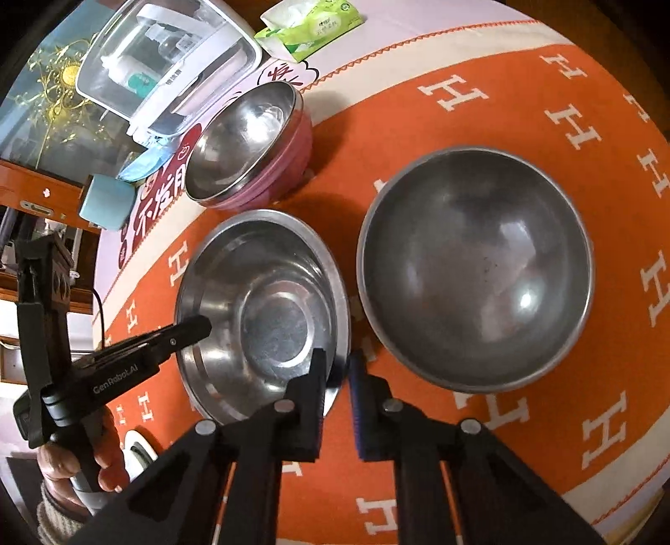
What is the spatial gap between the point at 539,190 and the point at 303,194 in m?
0.174

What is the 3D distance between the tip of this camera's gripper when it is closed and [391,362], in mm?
45

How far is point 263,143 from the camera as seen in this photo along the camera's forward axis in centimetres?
19.0

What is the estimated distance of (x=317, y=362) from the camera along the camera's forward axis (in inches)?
4.39

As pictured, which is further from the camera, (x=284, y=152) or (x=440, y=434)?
(x=284, y=152)

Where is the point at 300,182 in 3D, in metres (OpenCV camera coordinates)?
(-0.031, -0.093, 0.208)

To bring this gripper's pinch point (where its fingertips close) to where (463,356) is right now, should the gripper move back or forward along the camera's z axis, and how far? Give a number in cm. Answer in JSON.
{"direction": "back", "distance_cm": 3.1}

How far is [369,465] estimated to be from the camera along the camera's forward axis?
14.9 centimetres

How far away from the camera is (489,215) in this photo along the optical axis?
0.105 metres

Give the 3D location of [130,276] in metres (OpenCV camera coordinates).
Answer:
(-0.365, -0.022, 0.346)

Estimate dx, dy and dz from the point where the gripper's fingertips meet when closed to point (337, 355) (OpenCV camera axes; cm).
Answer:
(-0.1, -0.5, -1.1)

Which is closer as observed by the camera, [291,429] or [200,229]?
[291,429]

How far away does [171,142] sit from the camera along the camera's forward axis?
34.0cm

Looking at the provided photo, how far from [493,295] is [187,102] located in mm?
504

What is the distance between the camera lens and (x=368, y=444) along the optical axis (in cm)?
6.5

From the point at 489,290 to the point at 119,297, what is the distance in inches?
22.04

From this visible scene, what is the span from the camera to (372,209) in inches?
4.47

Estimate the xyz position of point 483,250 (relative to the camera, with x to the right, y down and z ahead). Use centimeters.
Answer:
(7.2, -1.8, 10.8)

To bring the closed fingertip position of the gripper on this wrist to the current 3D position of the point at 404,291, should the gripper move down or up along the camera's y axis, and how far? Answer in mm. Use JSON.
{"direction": "up", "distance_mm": 35}

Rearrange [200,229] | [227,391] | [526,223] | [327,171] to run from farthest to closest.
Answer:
[200,229] → [327,171] → [227,391] → [526,223]

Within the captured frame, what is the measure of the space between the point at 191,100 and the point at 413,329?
48.5 cm

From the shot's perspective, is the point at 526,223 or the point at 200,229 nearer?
the point at 526,223

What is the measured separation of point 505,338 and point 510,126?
0.168 m

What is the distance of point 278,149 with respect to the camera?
14.3 cm

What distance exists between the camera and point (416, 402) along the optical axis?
14.4 centimetres

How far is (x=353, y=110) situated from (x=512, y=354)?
232 millimetres

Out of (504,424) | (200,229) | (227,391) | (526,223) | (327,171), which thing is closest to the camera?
(526,223)
